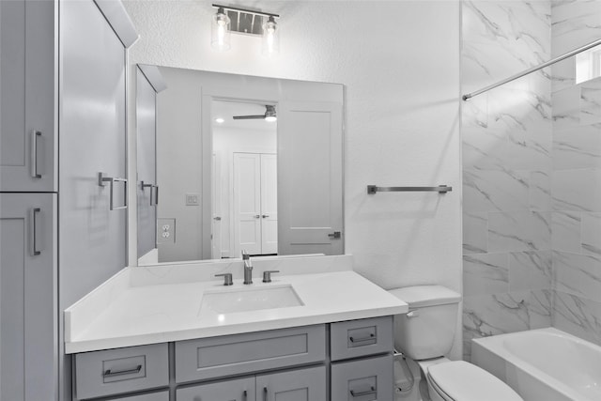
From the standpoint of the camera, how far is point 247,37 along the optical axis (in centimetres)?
172

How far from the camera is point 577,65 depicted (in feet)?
7.22

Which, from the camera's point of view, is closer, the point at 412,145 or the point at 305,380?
the point at 305,380

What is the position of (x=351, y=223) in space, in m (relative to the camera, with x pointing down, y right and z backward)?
(0.14, 0.30, -1.89)

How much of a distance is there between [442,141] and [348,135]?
0.65 m

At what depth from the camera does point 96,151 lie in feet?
3.98

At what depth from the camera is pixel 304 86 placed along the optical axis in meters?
1.80

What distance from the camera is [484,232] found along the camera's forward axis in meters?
2.18

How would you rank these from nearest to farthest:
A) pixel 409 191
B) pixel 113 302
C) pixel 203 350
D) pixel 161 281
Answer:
pixel 203 350 < pixel 113 302 < pixel 161 281 < pixel 409 191

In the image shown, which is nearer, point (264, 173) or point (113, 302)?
point (113, 302)

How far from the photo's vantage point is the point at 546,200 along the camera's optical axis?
2352 mm

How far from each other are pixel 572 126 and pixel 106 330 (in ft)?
9.55

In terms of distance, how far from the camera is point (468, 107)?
2.12 m

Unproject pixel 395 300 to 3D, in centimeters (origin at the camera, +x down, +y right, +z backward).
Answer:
(42, 40, -138)

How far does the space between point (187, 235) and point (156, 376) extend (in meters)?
0.71

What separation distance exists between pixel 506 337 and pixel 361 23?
2191 mm

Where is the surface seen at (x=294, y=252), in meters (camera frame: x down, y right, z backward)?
(0.29, -0.03, -1.81)

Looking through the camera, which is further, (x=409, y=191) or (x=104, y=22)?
(x=409, y=191)

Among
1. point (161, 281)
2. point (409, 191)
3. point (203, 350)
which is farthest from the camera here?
point (409, 191)

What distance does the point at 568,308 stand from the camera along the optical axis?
88.4 inches

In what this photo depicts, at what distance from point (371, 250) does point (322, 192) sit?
1.52 ft

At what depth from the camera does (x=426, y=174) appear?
204 centimetres

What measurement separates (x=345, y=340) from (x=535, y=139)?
6.82 feet
